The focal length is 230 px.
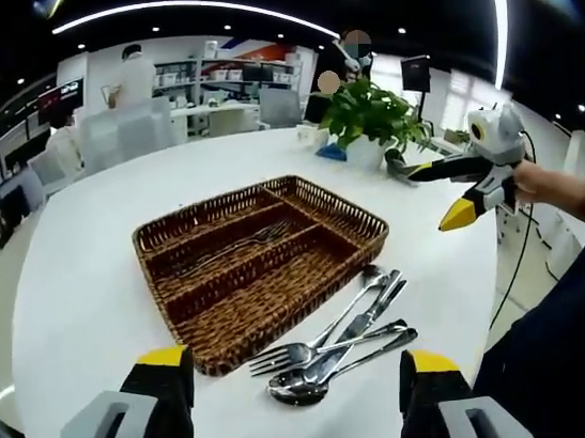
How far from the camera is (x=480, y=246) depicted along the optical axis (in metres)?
0.431

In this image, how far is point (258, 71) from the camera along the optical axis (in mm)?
4128

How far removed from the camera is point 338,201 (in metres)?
0.434

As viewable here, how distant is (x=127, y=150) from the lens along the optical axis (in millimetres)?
797

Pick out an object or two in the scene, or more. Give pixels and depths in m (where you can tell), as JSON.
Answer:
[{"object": "loose fork", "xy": [281, 357], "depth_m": 0.196}, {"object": "white table", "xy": [83, 285]}]

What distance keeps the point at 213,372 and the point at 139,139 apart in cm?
104.4

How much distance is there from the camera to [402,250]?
38.9cm

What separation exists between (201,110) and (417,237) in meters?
2.967

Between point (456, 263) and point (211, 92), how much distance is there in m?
4.830

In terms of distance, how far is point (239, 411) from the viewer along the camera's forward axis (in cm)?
14.8

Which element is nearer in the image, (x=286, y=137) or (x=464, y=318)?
(x=464, y=318)

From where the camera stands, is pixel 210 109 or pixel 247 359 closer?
pixel 247 359

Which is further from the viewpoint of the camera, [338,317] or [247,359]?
[338,317]

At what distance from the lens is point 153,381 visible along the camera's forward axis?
0.060 m

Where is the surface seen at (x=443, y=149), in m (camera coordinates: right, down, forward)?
(2.238, -1.115, 2.733)

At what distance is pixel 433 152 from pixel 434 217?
53.06 inches

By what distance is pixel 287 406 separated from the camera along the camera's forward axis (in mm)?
158

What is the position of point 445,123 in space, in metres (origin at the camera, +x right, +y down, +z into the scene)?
(3.297, -2.202, 3.801)
